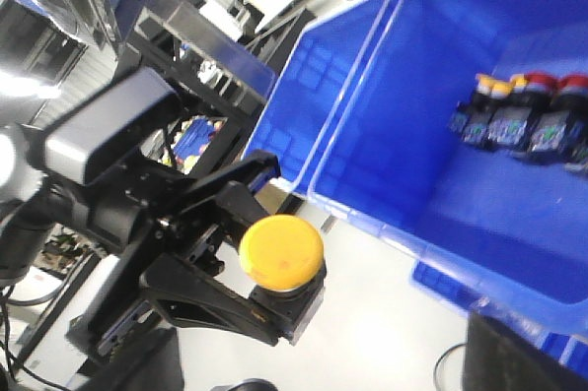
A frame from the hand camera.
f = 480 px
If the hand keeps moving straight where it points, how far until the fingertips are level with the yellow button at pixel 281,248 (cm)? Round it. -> 10 centimeters
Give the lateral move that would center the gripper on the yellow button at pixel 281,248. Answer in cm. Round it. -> 2 centimeters left
